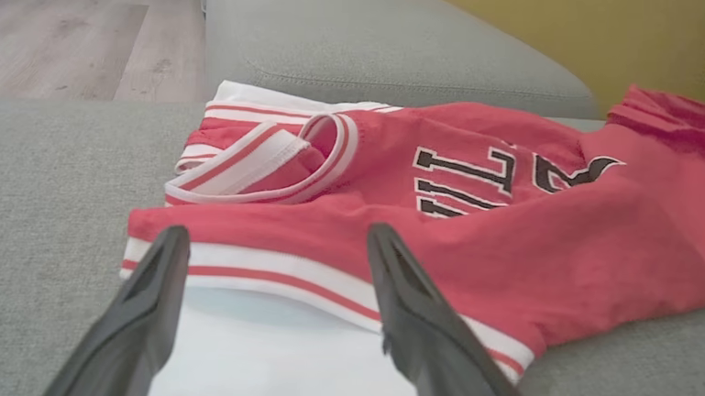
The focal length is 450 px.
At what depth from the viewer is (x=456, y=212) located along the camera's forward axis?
0.250m

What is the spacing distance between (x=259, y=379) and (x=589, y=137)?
0.283m

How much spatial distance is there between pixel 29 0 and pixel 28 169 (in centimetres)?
218.0

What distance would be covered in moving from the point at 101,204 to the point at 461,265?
171mm

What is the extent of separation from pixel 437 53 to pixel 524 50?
0.202m

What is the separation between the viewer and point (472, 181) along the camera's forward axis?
0.266m

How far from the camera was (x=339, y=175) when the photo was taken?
0.219 meters

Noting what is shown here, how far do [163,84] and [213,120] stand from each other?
1.129 meters

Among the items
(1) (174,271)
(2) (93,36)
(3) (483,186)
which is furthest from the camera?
(2) (93,36)

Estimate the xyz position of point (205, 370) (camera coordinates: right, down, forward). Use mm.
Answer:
(-50, 59, 145)

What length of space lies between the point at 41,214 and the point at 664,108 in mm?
425

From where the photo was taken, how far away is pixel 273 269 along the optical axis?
0.169 meters

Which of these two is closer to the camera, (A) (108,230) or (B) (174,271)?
(B) (174,271)

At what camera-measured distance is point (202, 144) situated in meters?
0.252

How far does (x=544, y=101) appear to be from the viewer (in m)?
0.676

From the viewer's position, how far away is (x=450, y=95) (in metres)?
0.629

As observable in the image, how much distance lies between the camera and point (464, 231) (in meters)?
0.190

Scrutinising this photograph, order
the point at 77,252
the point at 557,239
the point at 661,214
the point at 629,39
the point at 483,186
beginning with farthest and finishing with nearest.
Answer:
1. the point at 629,39
2. the point at 483,186
3. the point at 661,214
4. the point at 557,239
5. the point at 77,252

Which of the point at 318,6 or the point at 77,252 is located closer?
the point at 77,252

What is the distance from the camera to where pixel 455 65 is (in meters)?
0.650

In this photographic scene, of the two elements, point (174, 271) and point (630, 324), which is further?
point (630, 324)

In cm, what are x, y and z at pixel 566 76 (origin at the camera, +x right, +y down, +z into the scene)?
(32.0, -18.5, 73.7)

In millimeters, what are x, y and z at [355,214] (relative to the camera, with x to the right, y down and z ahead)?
(1, 7, 187)
